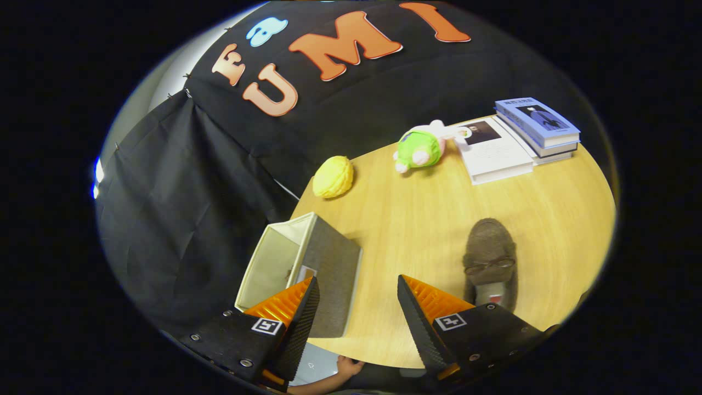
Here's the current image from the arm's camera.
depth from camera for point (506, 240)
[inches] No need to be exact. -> The depth is 7 in.
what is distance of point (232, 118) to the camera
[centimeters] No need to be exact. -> 74 cm or so.
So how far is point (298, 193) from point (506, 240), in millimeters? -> I get 1151 mm.
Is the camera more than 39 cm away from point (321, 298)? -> No.
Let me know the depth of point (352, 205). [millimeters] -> Around 553 mm.
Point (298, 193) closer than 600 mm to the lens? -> No.
